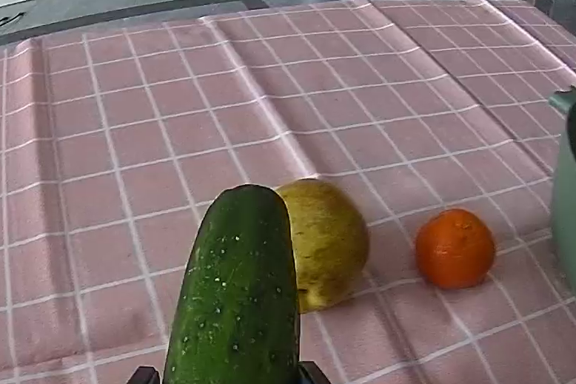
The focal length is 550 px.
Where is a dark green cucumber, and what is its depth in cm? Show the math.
Location: (235, 344)
Edges: (167, 352), (298, 368)
Apparent span = sqrt((298 - 167)^2 + (368 - 352)^2) = 132 px
True span: about 3.4 cm
Distance = focal length * true span / apparent span = 550 * 3.4 / 132 = 14.2 cm
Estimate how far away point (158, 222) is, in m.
0.331
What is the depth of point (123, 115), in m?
0.400
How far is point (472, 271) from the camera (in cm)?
28.3
